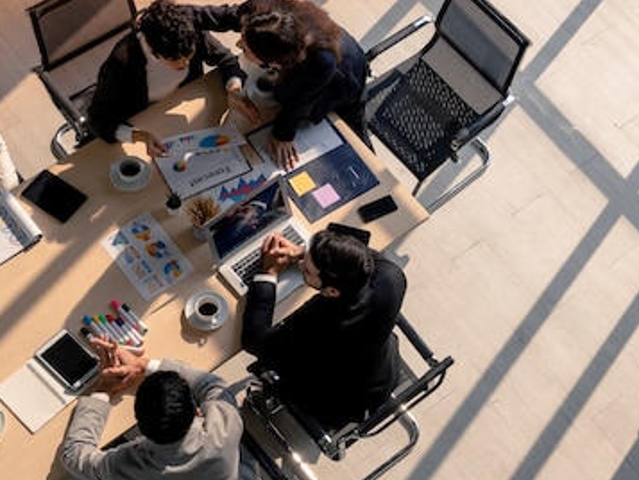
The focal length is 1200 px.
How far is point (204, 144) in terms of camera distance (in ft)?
14.5

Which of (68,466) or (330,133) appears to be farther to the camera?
(330,133)

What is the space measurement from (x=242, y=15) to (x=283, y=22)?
0.22 metres

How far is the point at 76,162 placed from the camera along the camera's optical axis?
435cm

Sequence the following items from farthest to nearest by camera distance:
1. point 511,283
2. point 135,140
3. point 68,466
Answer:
point 511,283 → point 135,140 → point 68,466

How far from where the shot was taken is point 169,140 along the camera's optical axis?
4.41 meters

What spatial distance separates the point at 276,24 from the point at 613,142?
2.14m

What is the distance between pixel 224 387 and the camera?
382 cm

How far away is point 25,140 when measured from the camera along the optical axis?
5382 mm

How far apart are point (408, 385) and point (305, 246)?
0.61m

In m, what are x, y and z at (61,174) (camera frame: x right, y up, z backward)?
(-0.93, 0.24, -4.31)

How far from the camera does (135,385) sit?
3917 millimetres

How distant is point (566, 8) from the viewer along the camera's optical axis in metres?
6.08

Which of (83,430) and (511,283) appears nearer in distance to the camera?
(83,430)

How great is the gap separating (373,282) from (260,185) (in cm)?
71

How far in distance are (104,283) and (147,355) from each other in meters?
0.30

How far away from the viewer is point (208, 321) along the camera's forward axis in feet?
13.3

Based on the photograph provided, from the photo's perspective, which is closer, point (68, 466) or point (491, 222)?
point (68, 466)

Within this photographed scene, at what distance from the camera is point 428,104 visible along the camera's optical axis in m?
5.07

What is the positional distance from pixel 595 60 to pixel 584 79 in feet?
0.48

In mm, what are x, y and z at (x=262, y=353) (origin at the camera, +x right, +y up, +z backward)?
(-193, -382, -4030)

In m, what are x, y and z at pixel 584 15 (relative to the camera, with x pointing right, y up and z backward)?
(1.35, 1.14, -6.07)

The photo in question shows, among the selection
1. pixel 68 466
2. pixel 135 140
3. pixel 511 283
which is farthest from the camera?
pixel 511 283
